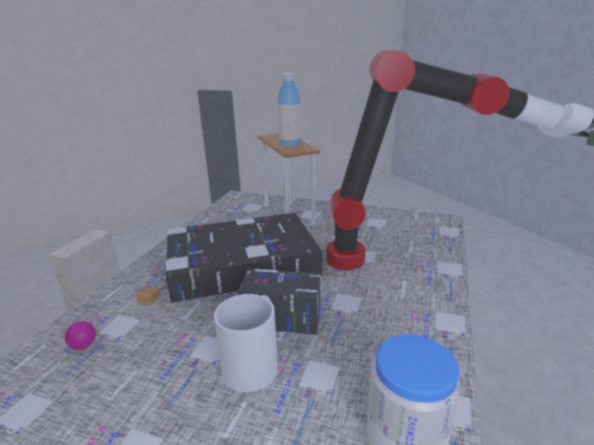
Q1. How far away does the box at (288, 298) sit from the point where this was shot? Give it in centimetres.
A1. 59.5 centimetres

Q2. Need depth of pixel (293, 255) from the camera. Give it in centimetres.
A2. 73.2 centimetres

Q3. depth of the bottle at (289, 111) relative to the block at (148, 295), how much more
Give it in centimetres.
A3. 19.6 centimetres

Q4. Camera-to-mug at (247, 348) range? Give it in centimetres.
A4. 49.0 centimetres

